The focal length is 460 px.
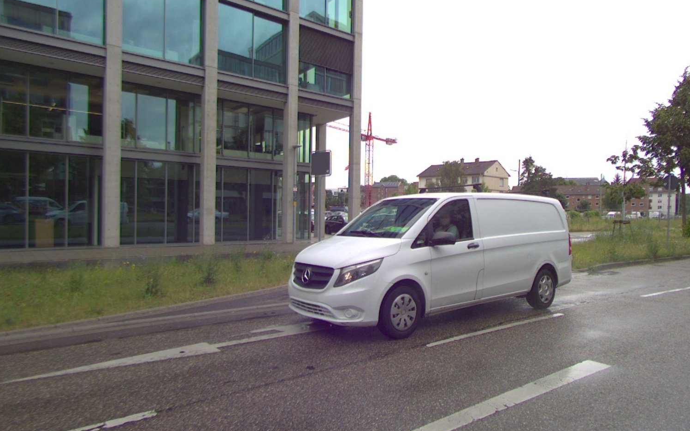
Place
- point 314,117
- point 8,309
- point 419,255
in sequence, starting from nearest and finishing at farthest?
point 419,255
point 8,309
point 314,117

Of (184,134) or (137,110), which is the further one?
(184,134)

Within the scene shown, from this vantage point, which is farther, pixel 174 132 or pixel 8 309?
pixel 174 132

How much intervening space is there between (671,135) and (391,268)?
27.4m

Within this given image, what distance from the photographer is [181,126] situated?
74.9ft

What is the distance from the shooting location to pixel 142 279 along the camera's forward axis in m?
8.35

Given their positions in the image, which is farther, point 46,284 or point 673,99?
point 673,99

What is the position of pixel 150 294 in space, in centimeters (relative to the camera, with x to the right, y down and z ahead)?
(-323, 127, 780)

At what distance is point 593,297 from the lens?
27.1ft

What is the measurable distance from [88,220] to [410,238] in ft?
57.0

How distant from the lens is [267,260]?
11258mm

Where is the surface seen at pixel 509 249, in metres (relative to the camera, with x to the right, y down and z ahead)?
(2.50, 0.50, 6.85)

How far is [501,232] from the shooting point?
684 cm

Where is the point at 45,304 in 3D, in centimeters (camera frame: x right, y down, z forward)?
(-443, 127, 703)

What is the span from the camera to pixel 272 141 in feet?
79.0

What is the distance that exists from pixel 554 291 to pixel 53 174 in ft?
61.1

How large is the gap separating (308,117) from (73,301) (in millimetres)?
20607

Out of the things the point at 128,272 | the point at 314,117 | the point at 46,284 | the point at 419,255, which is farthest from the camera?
the point at 314,117

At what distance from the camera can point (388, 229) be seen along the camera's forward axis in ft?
21.8

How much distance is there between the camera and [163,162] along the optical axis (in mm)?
20819

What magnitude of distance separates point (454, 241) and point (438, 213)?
1.64ft

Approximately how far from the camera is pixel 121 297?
7.71 m

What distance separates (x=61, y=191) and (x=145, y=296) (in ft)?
45.1
